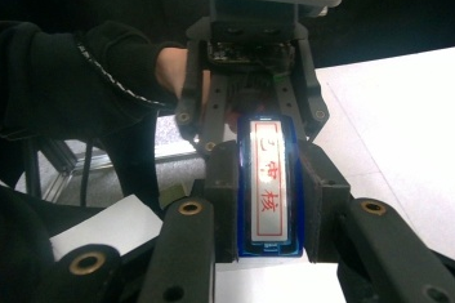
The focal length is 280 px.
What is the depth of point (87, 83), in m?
0.266
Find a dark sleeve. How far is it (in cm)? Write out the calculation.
Location: (83, 89)
Endpoints: (81, 35), (82, 137)
Size in pixels = √((82 − 81)² + (137 − 35)²) = 102 px
Physical size ≈ 10.2 cm
Distance from the camera = focal length × physical size ÷ size in pixels = 280 × 10.2 ÷ 102 = 28.0 cm
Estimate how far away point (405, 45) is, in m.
0.951
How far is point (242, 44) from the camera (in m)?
0.159
